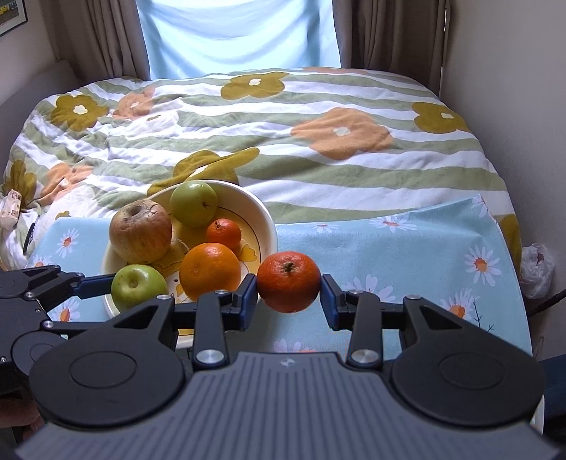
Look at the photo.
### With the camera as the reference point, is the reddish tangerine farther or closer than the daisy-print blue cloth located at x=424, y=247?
closer

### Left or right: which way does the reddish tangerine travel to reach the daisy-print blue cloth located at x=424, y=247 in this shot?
right

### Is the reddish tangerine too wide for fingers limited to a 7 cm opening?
No

